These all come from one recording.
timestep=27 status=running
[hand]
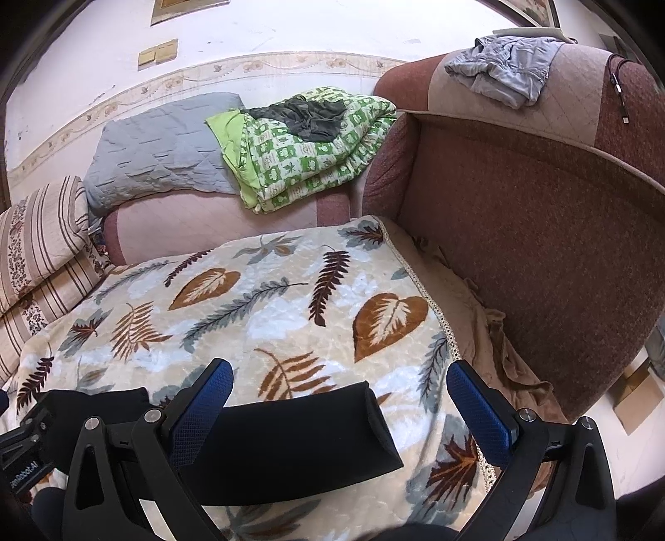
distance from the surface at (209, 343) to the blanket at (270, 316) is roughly 107 mm
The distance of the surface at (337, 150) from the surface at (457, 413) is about 597 mm.
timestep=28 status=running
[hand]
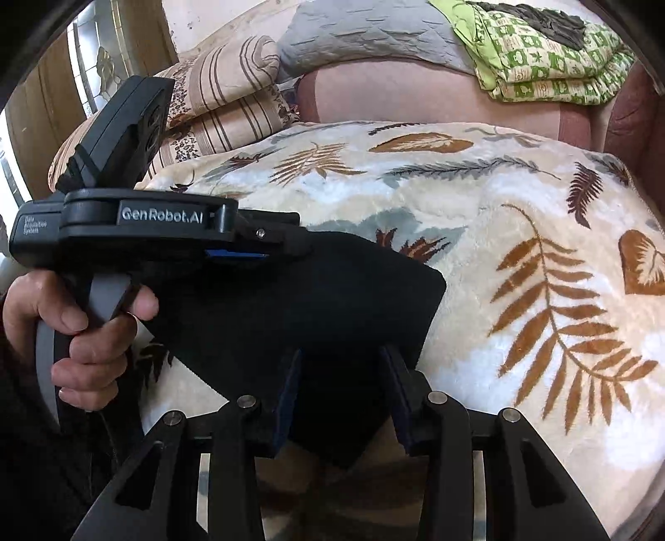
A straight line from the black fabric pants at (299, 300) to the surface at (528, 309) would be 138 mm long.
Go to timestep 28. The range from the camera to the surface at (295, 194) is 269 mm.
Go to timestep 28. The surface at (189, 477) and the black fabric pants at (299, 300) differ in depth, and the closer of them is the surface at (189, 477).
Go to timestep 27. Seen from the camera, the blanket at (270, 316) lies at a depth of 391 mm.
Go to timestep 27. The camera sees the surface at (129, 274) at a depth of 509 mm.
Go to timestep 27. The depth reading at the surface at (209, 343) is 354 mm.
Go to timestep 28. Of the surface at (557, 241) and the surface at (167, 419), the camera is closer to the surface at (167, 419).
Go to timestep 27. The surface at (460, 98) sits 352 mm from the camera.
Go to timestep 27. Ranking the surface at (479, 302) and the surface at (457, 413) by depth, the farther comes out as the surface at (479, 302).
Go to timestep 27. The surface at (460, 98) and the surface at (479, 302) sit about 401 mm from each other.
